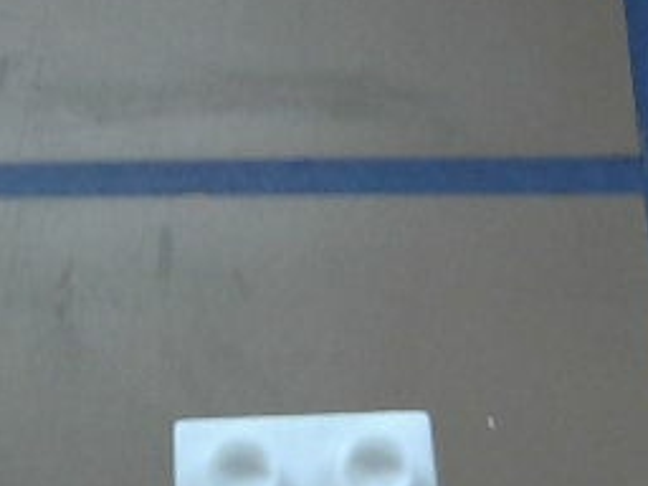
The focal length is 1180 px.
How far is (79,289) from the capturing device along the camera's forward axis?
286 mm

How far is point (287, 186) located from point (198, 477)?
15.4 cm

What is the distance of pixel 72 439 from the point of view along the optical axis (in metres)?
0.272

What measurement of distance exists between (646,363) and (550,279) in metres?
0.028

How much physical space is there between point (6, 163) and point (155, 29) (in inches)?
2.14

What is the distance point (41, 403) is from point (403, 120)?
0.368ft

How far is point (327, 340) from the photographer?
0.276 m

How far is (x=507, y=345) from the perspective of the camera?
10.68 inches

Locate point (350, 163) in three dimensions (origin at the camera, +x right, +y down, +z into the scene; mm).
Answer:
(7, -20, 293)

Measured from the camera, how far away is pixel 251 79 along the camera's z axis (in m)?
0.305

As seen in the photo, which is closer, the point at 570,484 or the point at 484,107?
the point at 570,484

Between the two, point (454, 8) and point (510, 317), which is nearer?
point (510, 317)

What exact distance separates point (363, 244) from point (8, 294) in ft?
0.289

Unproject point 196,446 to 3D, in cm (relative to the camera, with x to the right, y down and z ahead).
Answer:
(-1.6, 2.5, 14.6)

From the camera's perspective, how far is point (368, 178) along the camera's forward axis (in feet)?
0.955

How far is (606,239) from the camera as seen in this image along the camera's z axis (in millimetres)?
279

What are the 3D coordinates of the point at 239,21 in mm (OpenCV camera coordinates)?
(-23, -59, 313)

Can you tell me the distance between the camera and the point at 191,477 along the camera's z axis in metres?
0.144

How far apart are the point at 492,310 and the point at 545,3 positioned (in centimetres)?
8.5

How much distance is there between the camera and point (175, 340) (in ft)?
0.915

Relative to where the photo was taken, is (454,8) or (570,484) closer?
(570,484)
